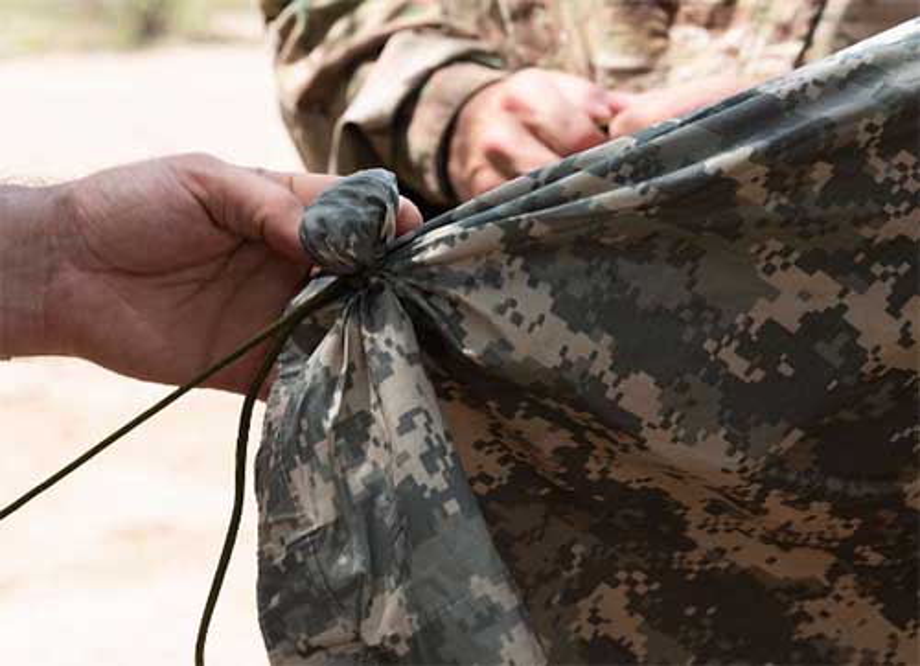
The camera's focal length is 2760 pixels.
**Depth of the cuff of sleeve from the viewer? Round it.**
I'd estimate 1.9 metres.

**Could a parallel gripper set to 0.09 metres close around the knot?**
yes

